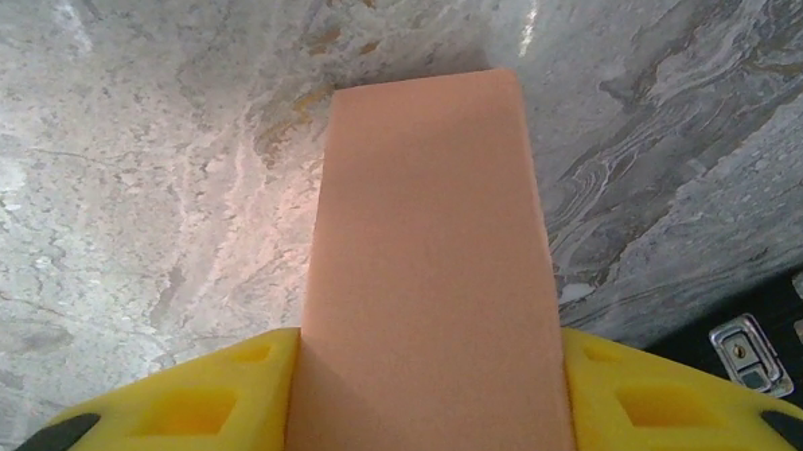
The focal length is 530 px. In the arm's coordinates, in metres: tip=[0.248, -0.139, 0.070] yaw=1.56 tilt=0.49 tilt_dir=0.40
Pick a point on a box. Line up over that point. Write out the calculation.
Box: at (429, 280)
Where the gripper would land: (370, 116)
Gap right in the image ≈ 0.003 m
Gap up in the image ≈ 0.017 m (as if seen from straight overhead; perspective puts the point's pixel below the landing spot)
Image right, in the arm's axes = (cos(yaw), sin(yaw)) = (cos(1.56), sin(1.56)) = (0.011, 1.000)
Image up, in the arm's axes = (-sin(yaw), cos(yaw)) = (-1.000, 0.011)
Move = gap right × image right + gap up × image up = 0.003 × (0.011, 1.000) + 0.017 × (-1.000, 0.011) = (-0.017, 0.003) m
Target = tip + move = (0.248, -0.139) + (-0.017, 0.003) = (0.231, -0.136) m
Length of the move = √((-0.017)² + 0.003²) = 0.017 m
Lined up before moving (within 0.02 m)? 0.017 < 0.02, so yes
